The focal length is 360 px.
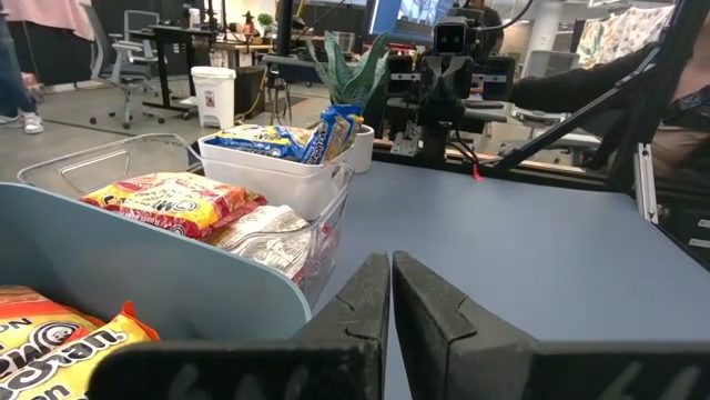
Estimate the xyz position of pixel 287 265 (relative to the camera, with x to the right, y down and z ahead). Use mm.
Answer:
(-59, 52, 302)

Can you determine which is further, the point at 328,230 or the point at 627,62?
the point at 627,62

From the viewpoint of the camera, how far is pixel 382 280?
83 mm

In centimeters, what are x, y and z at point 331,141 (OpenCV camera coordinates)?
(-3.3, -7.5, 43.8)

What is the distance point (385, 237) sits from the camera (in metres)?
0.460

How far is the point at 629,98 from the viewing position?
64.1cm

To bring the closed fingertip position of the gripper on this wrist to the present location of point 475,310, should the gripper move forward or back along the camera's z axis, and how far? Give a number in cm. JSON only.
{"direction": "back", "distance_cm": 4.1}

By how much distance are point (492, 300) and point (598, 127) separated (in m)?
0.573

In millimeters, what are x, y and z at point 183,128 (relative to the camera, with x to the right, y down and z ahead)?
(-1879, -808, 3847)

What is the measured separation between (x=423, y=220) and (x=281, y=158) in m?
0.214

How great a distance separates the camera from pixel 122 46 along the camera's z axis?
354.6 centimetres

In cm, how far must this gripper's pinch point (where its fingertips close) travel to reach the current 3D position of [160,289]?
17.0

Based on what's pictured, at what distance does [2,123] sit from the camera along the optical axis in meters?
3.352

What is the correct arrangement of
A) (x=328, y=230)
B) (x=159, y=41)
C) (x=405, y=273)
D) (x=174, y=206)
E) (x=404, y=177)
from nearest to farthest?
1. (x=405, y=273)
2. (x=174, y=206)
3. (x=328, y=230)
4. (x=404, y=177)
5. (x=159, y=41)

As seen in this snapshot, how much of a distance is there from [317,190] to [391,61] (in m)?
0.249

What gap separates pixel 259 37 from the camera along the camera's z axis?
4.876 m

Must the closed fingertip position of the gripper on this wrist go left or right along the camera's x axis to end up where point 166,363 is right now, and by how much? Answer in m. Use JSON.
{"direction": "left", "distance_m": 0.029}

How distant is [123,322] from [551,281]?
0.406 m

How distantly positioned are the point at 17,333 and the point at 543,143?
757 millimetres

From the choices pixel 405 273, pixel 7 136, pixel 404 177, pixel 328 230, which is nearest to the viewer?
pixel 405 273

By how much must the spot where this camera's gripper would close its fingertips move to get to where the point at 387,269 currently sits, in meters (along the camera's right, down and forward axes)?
(-0.003, -0.002, -0.018)

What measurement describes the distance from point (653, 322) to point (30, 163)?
3.609 m

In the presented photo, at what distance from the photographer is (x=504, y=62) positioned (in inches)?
20.21

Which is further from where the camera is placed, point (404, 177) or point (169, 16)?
point (169, 16)

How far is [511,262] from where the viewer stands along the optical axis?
0.430 meters

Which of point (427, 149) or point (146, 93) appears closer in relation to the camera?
point (427, 149)

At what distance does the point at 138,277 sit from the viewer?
0.219 m
